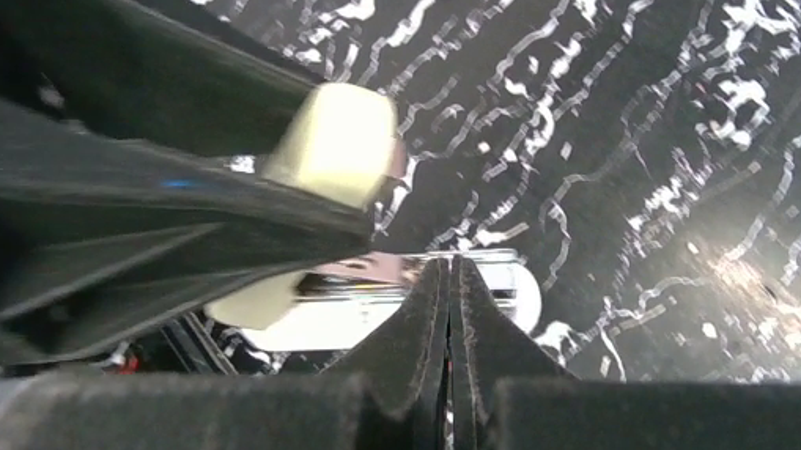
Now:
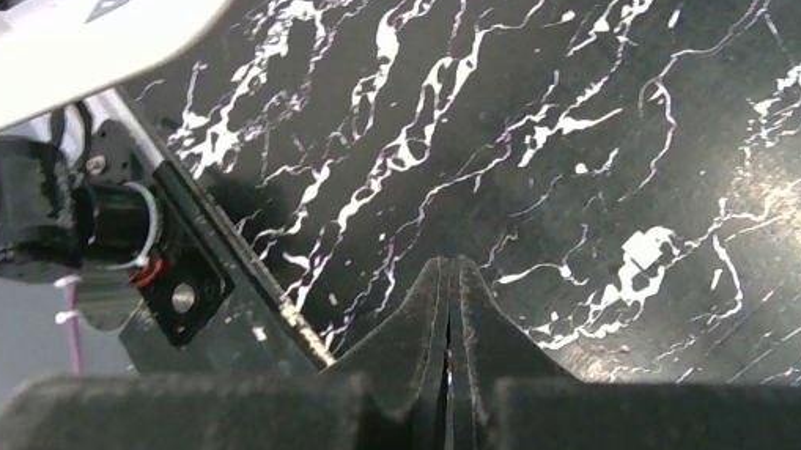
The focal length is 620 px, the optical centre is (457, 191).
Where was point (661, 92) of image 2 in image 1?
[558, 210]
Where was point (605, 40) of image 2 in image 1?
[514, 168]
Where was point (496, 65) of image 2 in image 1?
[427, 187]
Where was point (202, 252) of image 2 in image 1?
[172, 348]
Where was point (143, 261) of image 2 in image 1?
[120, 360]
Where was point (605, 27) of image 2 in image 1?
[513, 157]
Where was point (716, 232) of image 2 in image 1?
[604, 326]
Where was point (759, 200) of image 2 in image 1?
[636, 299]
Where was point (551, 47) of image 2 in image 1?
[471, 173]
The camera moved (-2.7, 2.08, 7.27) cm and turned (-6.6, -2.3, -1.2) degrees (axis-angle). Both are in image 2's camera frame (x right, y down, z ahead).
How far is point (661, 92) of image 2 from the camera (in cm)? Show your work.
Match in image 1: (558, 210)
Lens distortion: small
Without the rotation = (558, 210) rotated by (6.6, 2.3, 1.2) degrees = (584, 141)
Disparity in x = 584 − 661 = -77 px
Pixels from centre = 584 − 457 = 127 px
Depth = (focal length × move right − pixels from centre × move ahead) / disparity = (620 × (-2.7) − 127 × 7.27) / (-77) = (-1674 − 923.29) / (-77) = -2597.29 / (-77) = 33.7 cm
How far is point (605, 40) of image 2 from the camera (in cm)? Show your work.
Match in image 1: (514, 168)
Lens distortion: small
Without the rotation = (514, 168) rotated by (6.6, 2.3, 1.2) degrees = (541, 97)
Disparity in x = 541 − 605 = -64 px
Pixels from centre = 541 − 457 = 84 px
Depth = (focal length × move right − pixels from centre × move ahead) / disparity = (620 × (-2.7) − 84 × 7.27) / (-64) = (-1674 − 610.68) / (-64) = -2284.68 / (-64) = 35.7 cm
